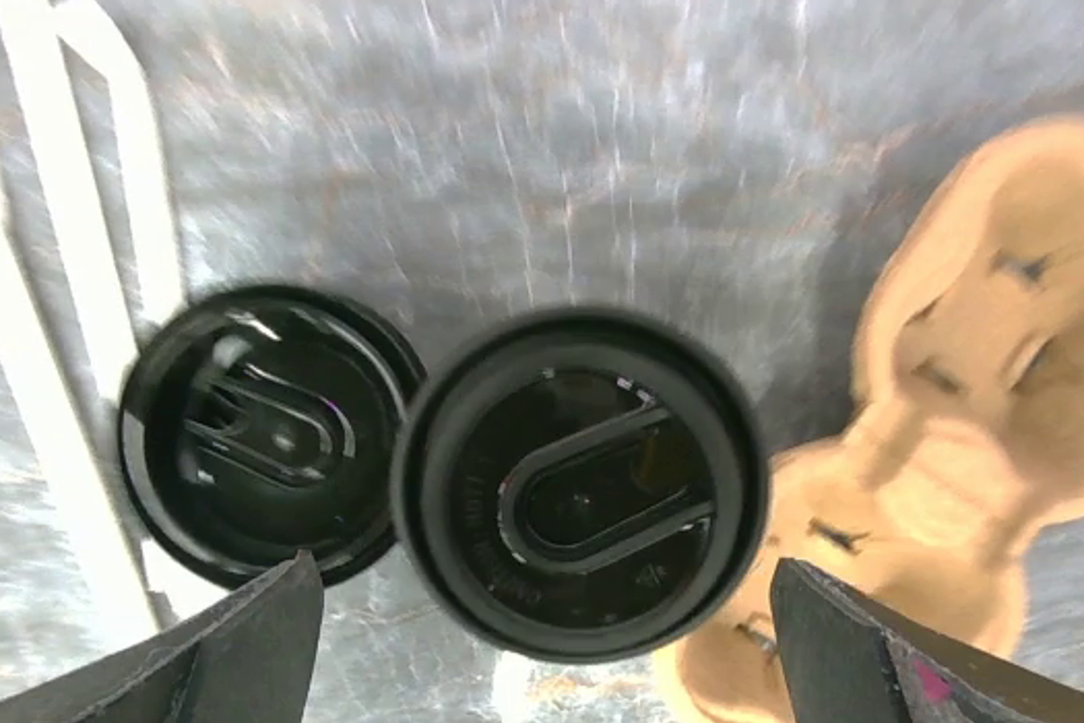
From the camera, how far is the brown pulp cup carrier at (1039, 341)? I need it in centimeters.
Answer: I'd say 27.6 centimeters.
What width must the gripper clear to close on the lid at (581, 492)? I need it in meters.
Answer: About 0.085 meters, judging by the image.
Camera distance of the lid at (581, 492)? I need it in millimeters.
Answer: Estimated at 181 millimeters.
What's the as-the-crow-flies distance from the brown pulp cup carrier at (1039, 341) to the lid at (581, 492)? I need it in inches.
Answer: Somewhere around 7.6 inches.
